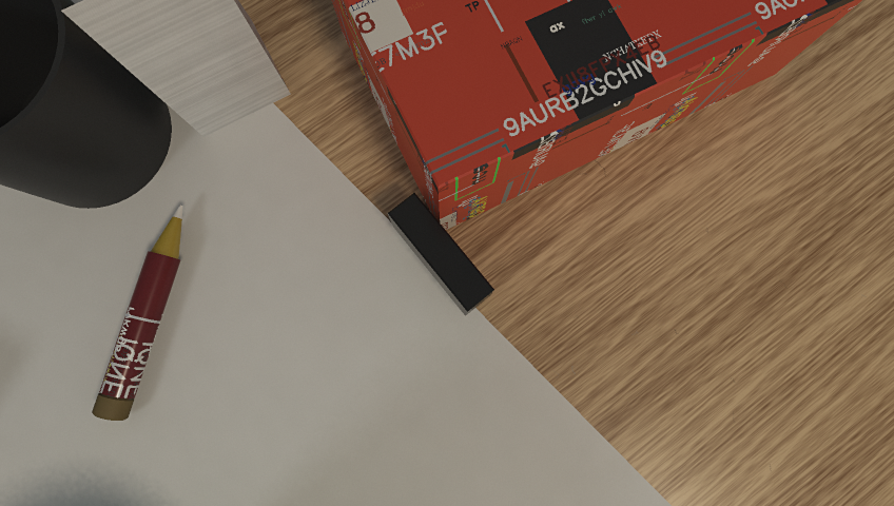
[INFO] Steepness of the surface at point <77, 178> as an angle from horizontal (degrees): 88°
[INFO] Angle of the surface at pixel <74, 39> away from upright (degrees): 1°
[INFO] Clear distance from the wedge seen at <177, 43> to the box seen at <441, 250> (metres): 0.089 metres
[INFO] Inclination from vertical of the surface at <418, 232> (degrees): 90°
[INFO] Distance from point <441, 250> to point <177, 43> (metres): 0.133 metres
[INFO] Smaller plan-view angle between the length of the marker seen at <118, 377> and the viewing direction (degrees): 14°
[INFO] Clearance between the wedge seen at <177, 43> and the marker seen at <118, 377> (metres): 0.038 metres
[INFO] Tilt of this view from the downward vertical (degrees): 10°
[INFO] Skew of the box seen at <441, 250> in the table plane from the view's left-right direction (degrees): 51°
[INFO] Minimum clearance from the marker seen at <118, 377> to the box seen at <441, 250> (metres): 0.101 metres
